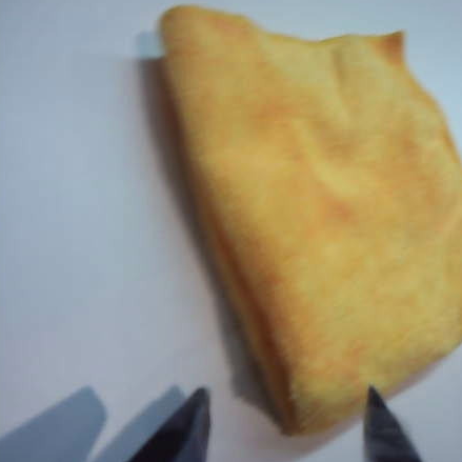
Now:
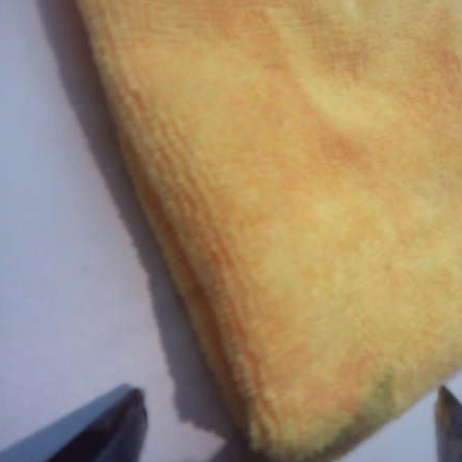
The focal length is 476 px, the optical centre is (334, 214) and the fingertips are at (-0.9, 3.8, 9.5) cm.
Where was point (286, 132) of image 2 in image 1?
[305, 199]
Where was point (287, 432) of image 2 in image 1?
[313, 389]
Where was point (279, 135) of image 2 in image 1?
[300, 201]
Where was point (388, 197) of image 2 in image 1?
[372, 243]
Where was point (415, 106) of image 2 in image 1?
[387, 180]
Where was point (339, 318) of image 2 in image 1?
[342, 321]
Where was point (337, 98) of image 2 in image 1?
[335, 176]
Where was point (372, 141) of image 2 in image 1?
[359, 204]
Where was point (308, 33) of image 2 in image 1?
[317, 133]
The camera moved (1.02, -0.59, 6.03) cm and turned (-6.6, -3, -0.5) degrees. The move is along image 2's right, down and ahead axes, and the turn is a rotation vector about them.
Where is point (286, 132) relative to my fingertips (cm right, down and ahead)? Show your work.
In image 1: (305, 199)
Lens distortion: small
With the camera's turn undone = (305, 199) rotated by (6.6, 3, 0.5) degrees = (330, 144)
Parallax in x = 330 - 286 = 44 px
Pixels from centre = 330 - 334 = -4 px
Depth = (focal length * move right - pixels from centre * move ahead) / parallax = (476 * 1.02 - (-4) * 6.03) / 44 = (485.52 - (-24.12)) / 44 = 509.64 / 44 = 11.6 cm
Right of the camera = (x - centre x) * depth / focal length = (286 - 334) * 11.6 / 476 = -1.2 cm
Down from the camera = (y - centre y) * depth / focal length = (132 - 214) * 11.6 / 476 = -2.0 cm
From the fingertips = (right, down, depth) - fingertips = (-1.2, -2.0, 11.6) - (-0.9, 3.8, 9.5) = (-0.3, -5.8, 2.1) cm
If I closed now, would that point be between the fingertips? no
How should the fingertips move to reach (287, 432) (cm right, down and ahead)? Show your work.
In image 1: (313, 389)
Lens distortion: small
With the camera's turn undone = (313, 389) rotated by (6.6, 3, 0.5) degrees = (337, 329)
Parallax in y = 329 - 432 = -103 px
Pixels from centre = 329 - 214 = 115 px
Depth = (focal length * move down - pixels from centre * move ahead) / parallax = (476 * (-0.59) - 115 * 6.03) / (-103) = (-280.84 - 693.45) / (-103) = -974.29 / (-103) = 9.5 cm
Right of the camera = (x - centre x) * depth / focal length = (287 - 334) * 9.5 / 476 = -0.9 cm
Down from the camera = (y - centre y) * depth / focal length = (432 - 214) * 9.5 / 476 = 4.4 cm
From the fingertips = (right, down, depth) - fingertips = (-0.9, 4.4, 9.5) - (-0.9, 3.8, 9.5) = (0.0, 0.6, 0.0) cm
If I closed now, would that point be between the fingertips? yes
